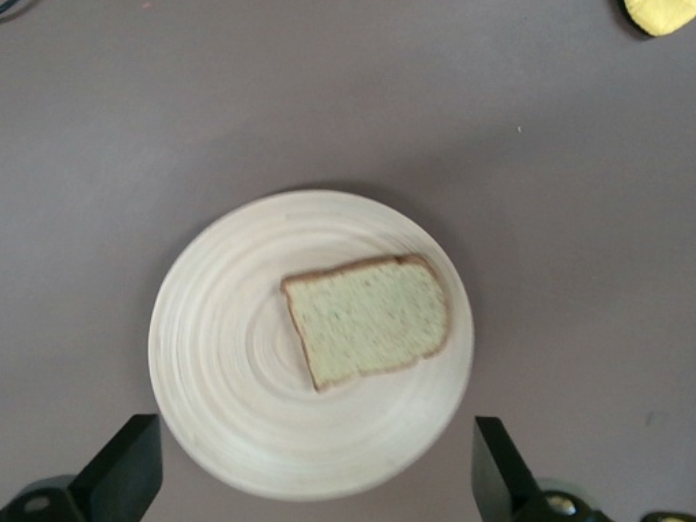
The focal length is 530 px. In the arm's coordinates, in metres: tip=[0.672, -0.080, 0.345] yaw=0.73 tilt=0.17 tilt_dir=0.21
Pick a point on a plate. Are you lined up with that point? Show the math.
Plate: pixel (230, 352)
Spot straight below the gripper: (286, 256)
Error right in the picture ~ -0.056 m
Error up in the picture ~ -0.091 m
Picture right, in the arm's axes = (cos(yaw), sin(yaw)) = (cos(0.73), sin(0.73)) = (0.745, 0.667)
Picture up, in the arm's axes = (-sin(yaw), cos(yaw)) = (-0.667, 0.745)
Move = error right * picture right + error up * picture up = -0.056 * (0.745, 0.667) + (-0.091) * (-0.667, 0.745) = (0.019, -0.105) m
Target = tip + move = (0.672, -0.080) + (0.019, -0.105) = (0.691, -0.185) m
Length of the move = sqrt(0.019**2 + (-0.105)**2) = 0.107 m
Lined up (within 0.02 m)? 0.107 >= 0.02, so no
